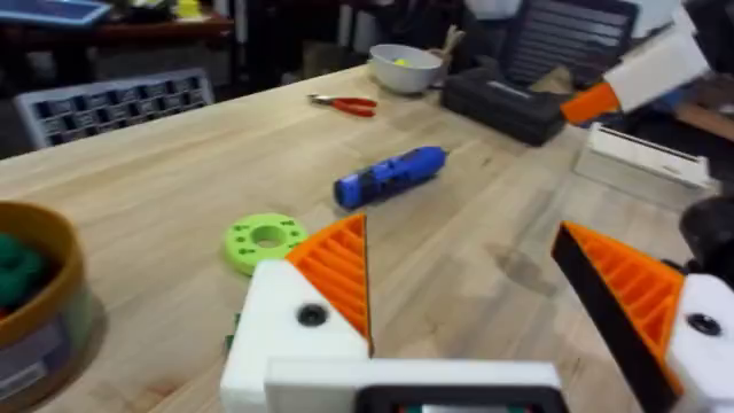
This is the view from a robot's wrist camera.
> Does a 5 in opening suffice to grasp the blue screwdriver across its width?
Yes
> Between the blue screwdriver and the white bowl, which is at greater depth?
The white bowl
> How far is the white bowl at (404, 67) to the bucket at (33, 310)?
28.8 in
